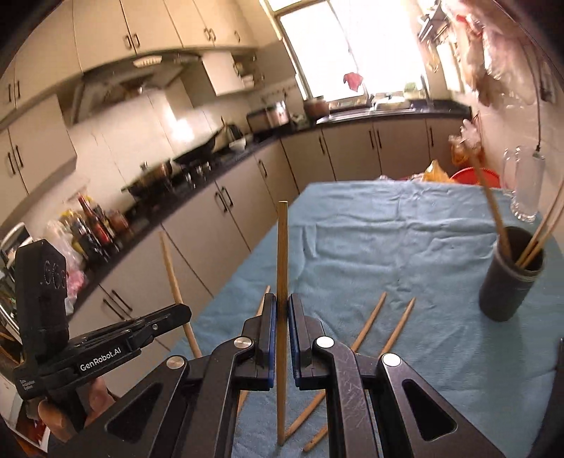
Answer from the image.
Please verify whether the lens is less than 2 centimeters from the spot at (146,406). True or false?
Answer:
False
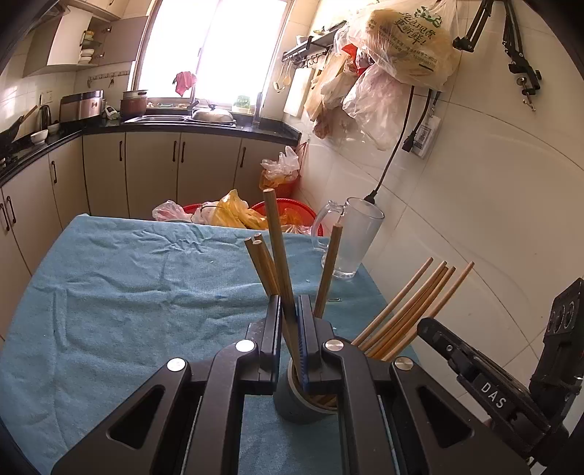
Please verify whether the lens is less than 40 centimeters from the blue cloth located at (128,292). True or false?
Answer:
True
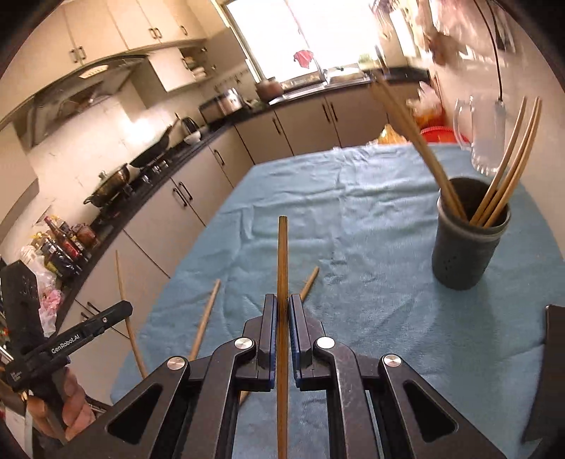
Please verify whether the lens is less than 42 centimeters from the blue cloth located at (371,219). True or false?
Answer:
True
